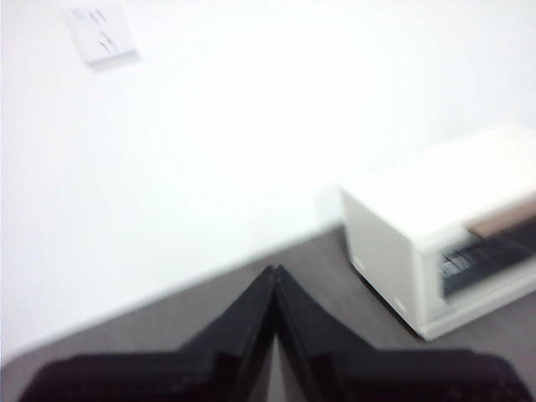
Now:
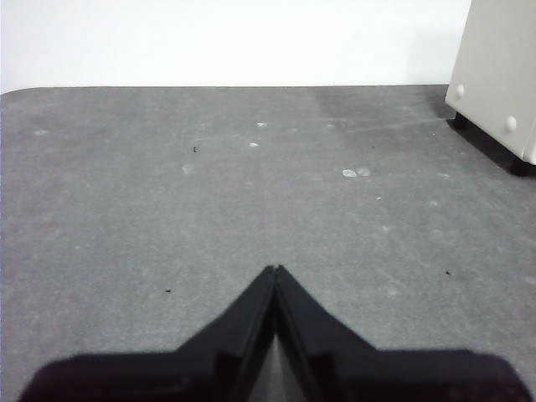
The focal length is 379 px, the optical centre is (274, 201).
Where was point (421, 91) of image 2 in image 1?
[337, 242]
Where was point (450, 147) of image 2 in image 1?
[369, 317]
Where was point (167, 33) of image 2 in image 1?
[122, 273]
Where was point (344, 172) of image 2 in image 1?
hidden
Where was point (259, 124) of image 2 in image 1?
hidden
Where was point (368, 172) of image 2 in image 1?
hidden
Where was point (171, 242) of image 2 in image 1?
out of view
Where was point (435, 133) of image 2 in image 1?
[356, 300]
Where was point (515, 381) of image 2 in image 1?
on the gripper
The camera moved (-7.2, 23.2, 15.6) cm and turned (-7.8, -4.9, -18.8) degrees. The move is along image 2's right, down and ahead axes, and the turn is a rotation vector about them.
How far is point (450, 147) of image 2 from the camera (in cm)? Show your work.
In image 1: (369, 317)
Lens distortion: small
Corrected for the turn = (369, 317) rotated by (7.8, 4.9, 18.8) degrees = (366, 294)
Parallax in y = 294 - 147 = 147 px
Pixels from centre = 294 - 201 = 93 px
Depth = (focal length × move down - pixels from centre × move ahead) / parallax = (379 × 23.2 - 93 × 15.6) / 147 = (8792.8 - 1450.8) / 147 = 7342 / 147 = 49.9 cm
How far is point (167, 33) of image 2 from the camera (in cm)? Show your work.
In image 1: (122, 273)
Lens distortion: small
Corrected for the turn = (122, 273) rotated by (7.8, 4.9, 18.8) degrees = (153, 175)
Parallax in y = 175 - 33 = 142 px
Pixels from centre = 175 - 201 = -26 px
Depth = (focal length × move down - pixels from centre × move ahead) / parallax = (379 × 23.2 - (-26) × 15.6) / 142 = (8792.8 - (-405.6)) / 142 = 9198.4 / 142 = 64.8 cm
